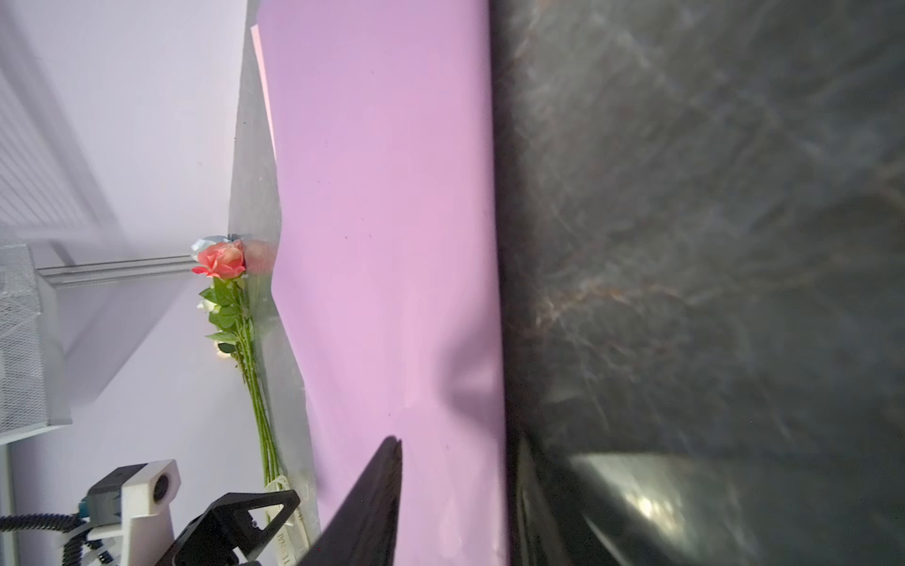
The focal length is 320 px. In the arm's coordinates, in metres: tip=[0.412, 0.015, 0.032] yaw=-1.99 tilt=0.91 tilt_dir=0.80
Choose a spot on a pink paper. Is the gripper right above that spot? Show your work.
Pink paper: at (378, 71)
Where the gripper would land: (477, 438)
Gap right in the picture ≈ -0.038 m
Gap up in the picture ≈ 0.108 m
Picture right, in the arm's axes = (cos(yaw), sin(yaw)) = (cos(-1.99), sin(-1.99)) = (-0.407, -0.913)
Picture up, in the arm's axes = (-sin(yaw), cos(yaw)) = (0.913, -0.407)
Move = gap right × picture right + gap up × picture up = -0.038 × (-0.407, -0.913) + 0.108 × (0.913, -0.407) = (0.114, -0.009) m
Target = tip + move = (0.412, 0.015) + (0.114, -0.009) = (0.526, 0.006) m
Length of the move = √(0.114² + (-0.009)²) = 0.114 m
Lined up (within 0.02 m)? 0.114 ≥ 0.02, so no
